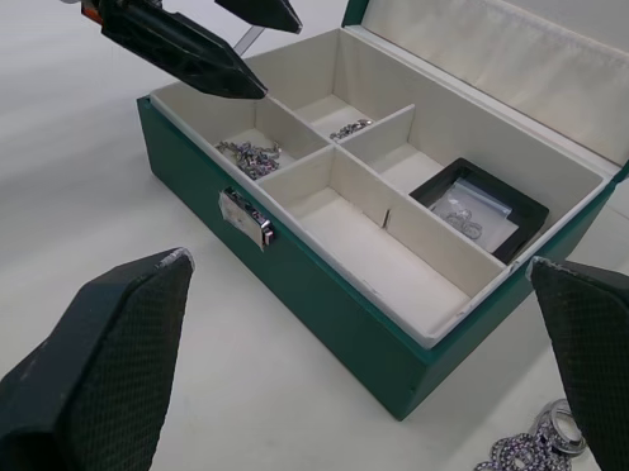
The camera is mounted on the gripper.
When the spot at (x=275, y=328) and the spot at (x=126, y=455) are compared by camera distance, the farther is the spot at (x=275, y=328).
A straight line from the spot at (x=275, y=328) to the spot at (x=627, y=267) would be 0.234 meters long.
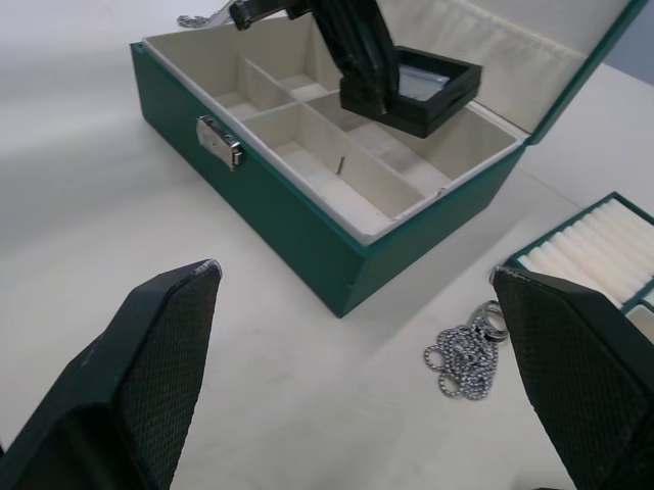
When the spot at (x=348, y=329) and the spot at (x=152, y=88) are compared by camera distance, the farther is the spot at (x=152, y=88).
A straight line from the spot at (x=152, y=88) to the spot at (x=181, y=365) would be 0.261 meters long.
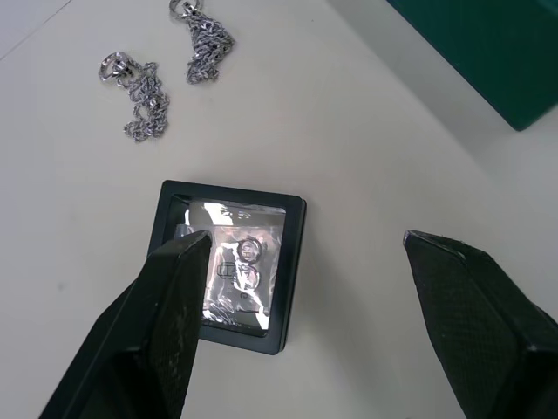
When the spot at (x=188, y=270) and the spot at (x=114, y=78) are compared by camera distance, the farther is the spot at (x=114, y=78).
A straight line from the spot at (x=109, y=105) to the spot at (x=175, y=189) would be 0.096 meters long.
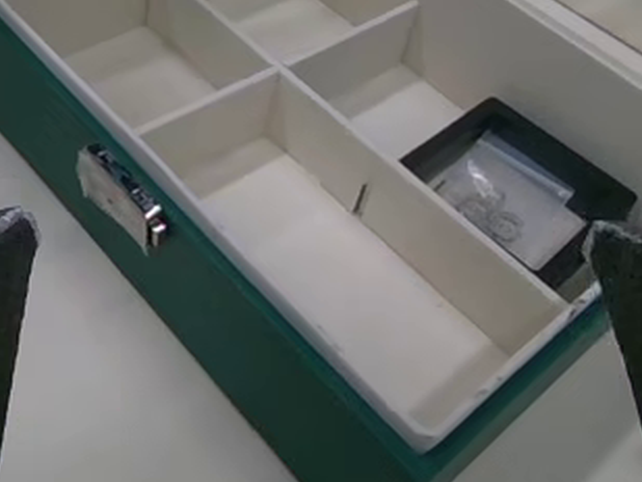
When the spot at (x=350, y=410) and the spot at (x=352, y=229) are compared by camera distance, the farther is the spot at (x=352, y=229).
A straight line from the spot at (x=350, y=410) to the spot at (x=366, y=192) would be 0.112 meters long.
